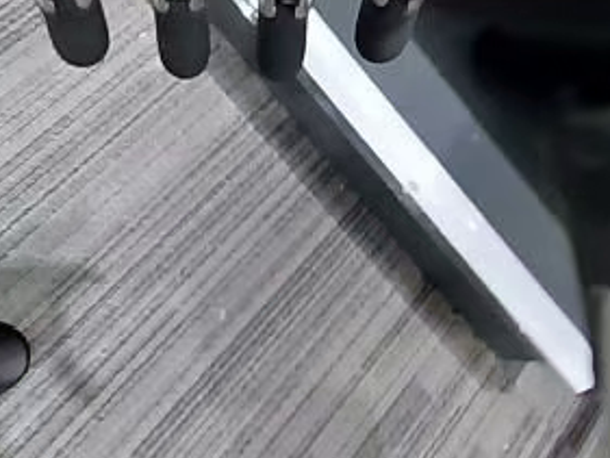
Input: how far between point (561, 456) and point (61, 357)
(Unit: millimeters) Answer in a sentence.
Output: They're about 600 mm apart.
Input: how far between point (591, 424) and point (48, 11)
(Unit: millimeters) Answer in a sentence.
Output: They're about 874 mm apart.
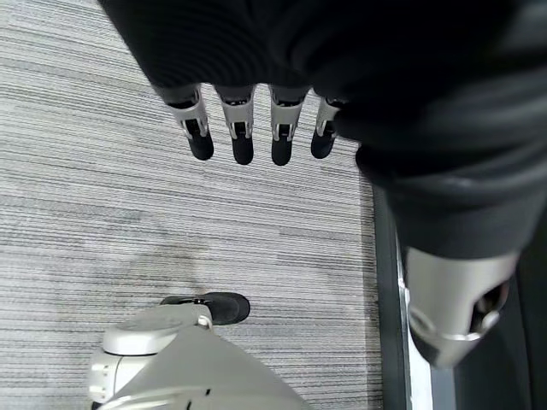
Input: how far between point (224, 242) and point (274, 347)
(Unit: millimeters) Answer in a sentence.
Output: They're about 276 mm apart.
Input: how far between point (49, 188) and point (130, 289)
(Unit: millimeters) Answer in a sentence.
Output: They're about 270 mm apart.
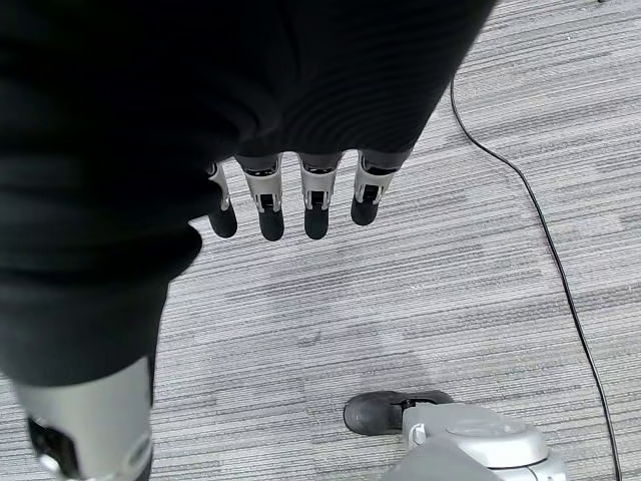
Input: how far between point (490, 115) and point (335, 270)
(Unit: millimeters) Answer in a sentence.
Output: They're about 453 mm apart.
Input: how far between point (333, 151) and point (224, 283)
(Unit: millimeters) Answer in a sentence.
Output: They're about 593 mm apart.
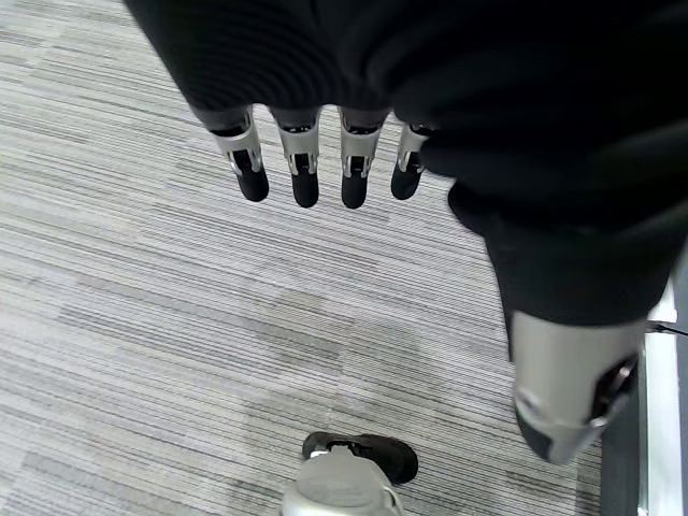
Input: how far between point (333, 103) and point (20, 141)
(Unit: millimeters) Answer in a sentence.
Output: They're about 1038 mm apart.
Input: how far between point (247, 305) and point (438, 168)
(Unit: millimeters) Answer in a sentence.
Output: They're about 628 mm apart.
